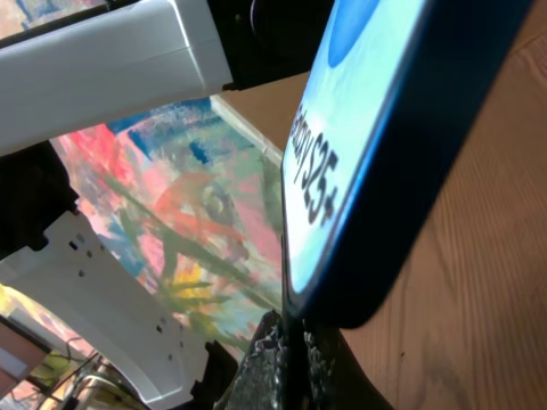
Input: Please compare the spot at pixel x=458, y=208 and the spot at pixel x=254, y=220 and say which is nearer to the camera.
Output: The spot at pixel x=458, y=208
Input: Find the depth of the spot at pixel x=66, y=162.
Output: 105.7 cm
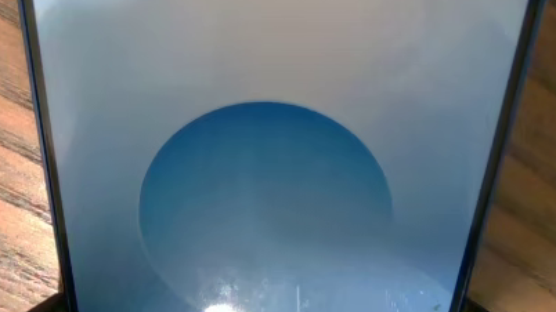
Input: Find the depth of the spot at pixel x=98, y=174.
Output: 7.3 cm
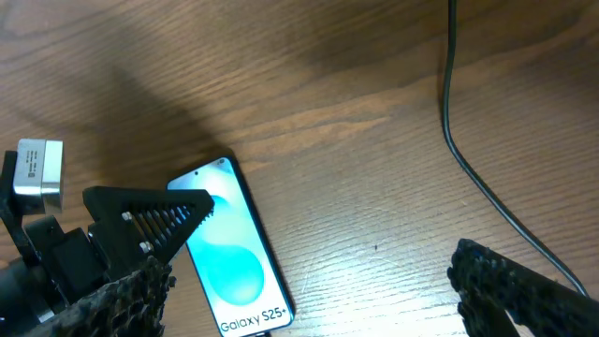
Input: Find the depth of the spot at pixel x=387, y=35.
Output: 23.9 cm
